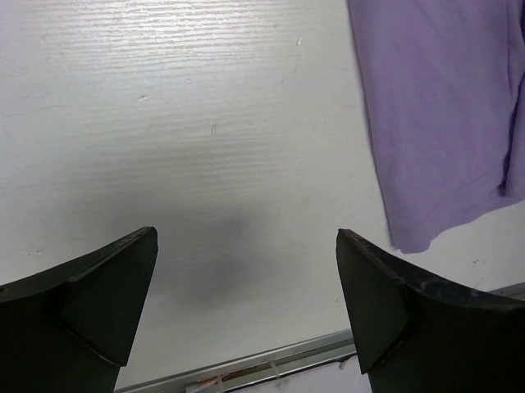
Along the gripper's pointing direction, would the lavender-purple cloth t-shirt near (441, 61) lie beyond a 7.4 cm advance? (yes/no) Yes
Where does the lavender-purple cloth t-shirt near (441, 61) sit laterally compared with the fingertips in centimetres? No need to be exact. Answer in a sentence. It comes to 15 cm to the right.
